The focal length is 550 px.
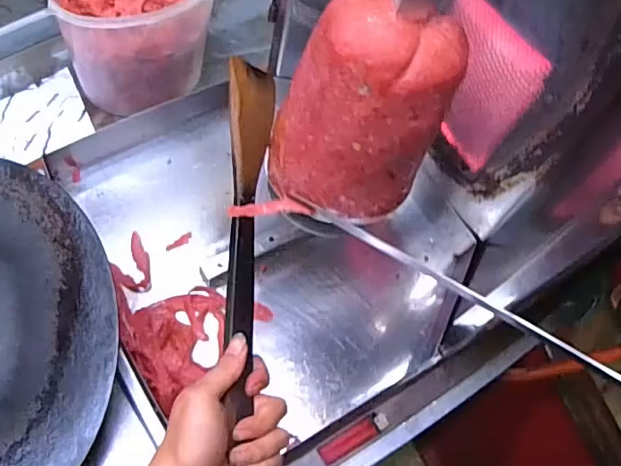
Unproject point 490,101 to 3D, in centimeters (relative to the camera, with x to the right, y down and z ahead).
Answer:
(16.3, -12.2, 47.5)

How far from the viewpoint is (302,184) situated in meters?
0.44

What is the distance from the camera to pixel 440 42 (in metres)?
0.34

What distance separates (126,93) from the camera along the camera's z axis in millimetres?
649

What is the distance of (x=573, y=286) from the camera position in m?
0.60

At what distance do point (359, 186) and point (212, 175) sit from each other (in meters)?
0.24

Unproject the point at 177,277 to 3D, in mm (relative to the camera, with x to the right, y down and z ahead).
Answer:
(-137, 44, 553)

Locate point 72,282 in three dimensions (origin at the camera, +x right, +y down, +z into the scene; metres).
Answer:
(-0.196, 0.038, 0.420)

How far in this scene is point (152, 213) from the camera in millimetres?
589

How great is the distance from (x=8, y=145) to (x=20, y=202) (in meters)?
0.26

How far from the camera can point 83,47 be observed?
58.1 cm

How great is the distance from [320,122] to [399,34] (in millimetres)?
91

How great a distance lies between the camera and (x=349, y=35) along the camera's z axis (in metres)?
0.33

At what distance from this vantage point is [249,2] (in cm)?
79.2

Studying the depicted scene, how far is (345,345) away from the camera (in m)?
0.56

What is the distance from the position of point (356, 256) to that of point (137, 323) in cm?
24.5
